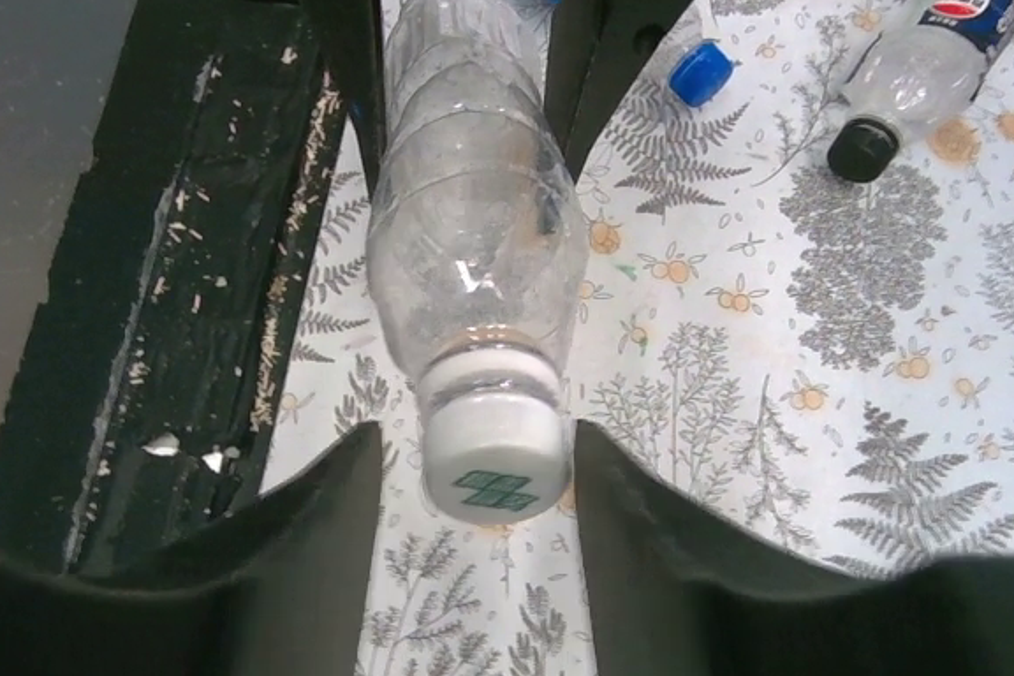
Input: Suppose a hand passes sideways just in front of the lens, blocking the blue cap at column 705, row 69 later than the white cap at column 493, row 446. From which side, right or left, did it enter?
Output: left
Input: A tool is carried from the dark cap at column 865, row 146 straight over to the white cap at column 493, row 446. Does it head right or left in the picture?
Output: left
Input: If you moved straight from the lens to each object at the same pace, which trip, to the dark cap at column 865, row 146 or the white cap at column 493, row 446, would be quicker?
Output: the white cap
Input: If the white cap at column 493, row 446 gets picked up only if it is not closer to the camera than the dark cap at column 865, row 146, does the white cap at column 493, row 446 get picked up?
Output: no
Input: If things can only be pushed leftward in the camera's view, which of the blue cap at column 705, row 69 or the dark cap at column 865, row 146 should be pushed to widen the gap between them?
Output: the blue cap
